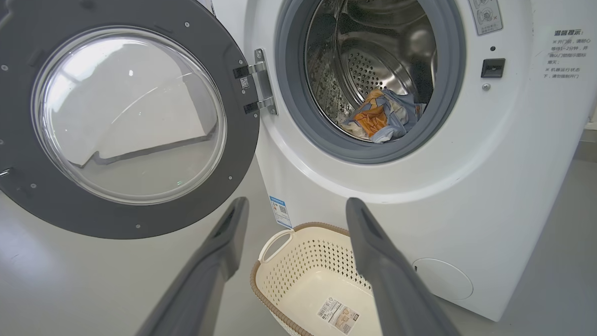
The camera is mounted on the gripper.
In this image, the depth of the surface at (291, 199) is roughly 67.0 centimeters.
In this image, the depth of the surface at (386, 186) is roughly 46.9 centimeters.
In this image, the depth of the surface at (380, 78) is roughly 70.2 centimeters.
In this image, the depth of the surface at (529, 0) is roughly 23.1 centimeters.
